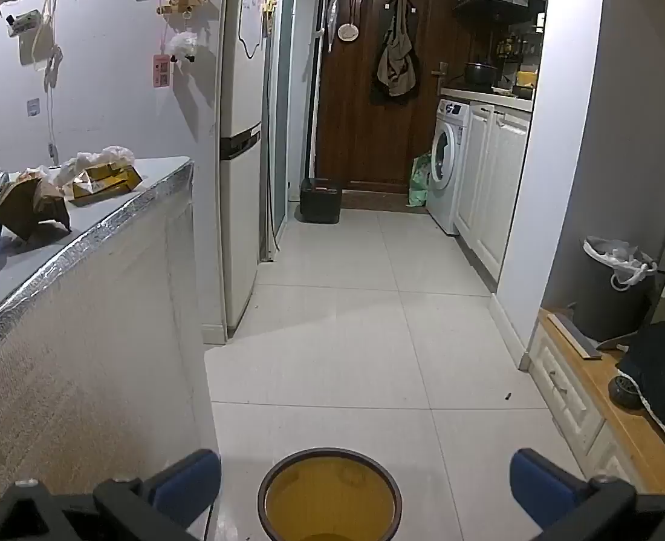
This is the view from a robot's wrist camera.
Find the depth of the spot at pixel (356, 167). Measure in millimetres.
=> Its depth is about 3348 mm.
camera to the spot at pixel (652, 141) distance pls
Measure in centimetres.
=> Approximately 108.9 cm.
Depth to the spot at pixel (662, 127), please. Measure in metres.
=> The depth is 1.063 m.
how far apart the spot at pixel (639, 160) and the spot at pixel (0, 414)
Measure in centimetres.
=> Looks like 152.9 cm.
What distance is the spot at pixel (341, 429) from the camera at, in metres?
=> 1.193 m or so.
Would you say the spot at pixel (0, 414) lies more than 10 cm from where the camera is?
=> Yes.
